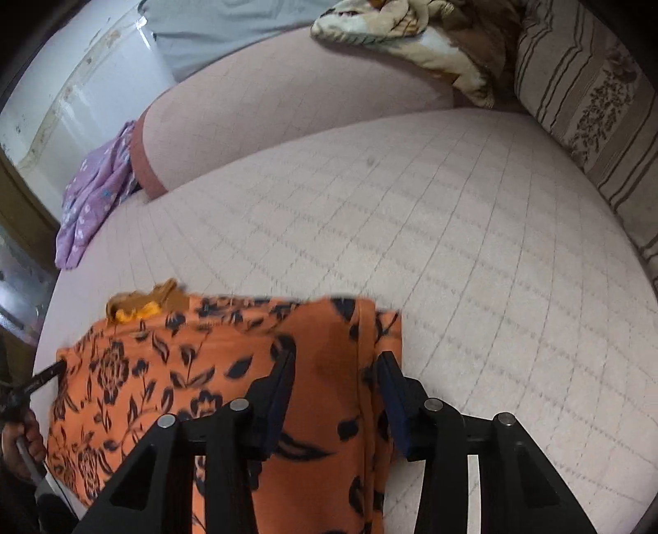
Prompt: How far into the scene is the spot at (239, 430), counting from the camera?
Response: approximately 0.067 metres

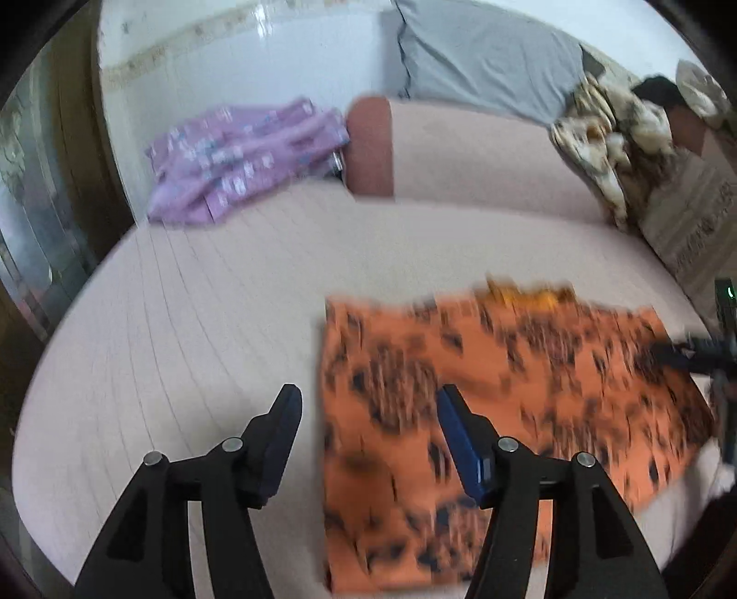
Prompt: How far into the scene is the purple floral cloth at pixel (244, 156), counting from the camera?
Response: approximately 0.473 metres

